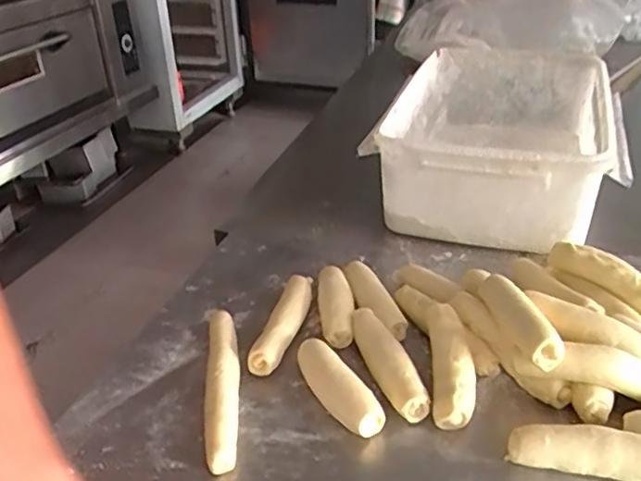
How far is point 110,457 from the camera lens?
0.433 meters

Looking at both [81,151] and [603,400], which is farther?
[81,151]

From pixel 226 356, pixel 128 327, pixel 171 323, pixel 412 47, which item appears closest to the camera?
pixel 226 356

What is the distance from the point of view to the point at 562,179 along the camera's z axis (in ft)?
1.918

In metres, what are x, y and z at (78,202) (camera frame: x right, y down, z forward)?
(-0.998, -0.158, 2.583)

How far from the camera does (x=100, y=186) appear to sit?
2.694 m

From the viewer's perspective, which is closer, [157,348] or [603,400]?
[603,400]

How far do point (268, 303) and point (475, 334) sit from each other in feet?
0.634

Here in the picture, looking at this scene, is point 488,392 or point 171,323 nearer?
point 488,392

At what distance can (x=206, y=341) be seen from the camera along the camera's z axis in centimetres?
53.5

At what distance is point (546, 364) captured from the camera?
424mm

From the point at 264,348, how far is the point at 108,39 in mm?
2256

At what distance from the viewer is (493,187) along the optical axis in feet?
1.989

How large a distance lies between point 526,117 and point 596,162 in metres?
0.418

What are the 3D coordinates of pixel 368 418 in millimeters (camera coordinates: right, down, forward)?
(32, 121, 426)

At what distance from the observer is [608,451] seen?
39.2 centimetres

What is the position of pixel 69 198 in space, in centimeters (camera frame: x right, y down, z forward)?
(-104.1, -17.5, 260.4)

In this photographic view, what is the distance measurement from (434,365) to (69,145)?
8.135 feet

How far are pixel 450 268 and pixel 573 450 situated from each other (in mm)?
264

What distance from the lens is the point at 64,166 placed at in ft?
8.411

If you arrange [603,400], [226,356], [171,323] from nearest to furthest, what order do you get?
[603,400] < [226,356] < [171,323]

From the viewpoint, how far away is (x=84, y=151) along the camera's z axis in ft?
8.215

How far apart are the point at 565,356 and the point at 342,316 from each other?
0.571 feet
